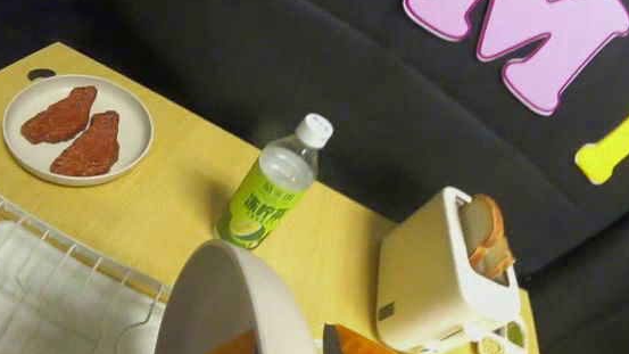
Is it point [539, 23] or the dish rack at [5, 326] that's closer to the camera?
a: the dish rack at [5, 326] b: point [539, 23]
a: the dish rack at [5, 326]
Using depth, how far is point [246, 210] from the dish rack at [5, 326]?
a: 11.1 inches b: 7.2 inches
a: 11.1 inches
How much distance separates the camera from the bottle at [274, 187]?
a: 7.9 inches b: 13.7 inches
b: 13.7 inches
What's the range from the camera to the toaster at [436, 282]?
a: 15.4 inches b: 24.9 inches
a: 15.4 inches
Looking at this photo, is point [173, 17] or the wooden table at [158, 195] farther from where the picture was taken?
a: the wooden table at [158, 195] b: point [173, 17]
b: point [173, 17]
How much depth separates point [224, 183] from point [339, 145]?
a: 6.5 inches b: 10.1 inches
a: 6.5 inches
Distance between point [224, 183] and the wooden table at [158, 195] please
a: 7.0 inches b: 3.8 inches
b: 3.8 inches
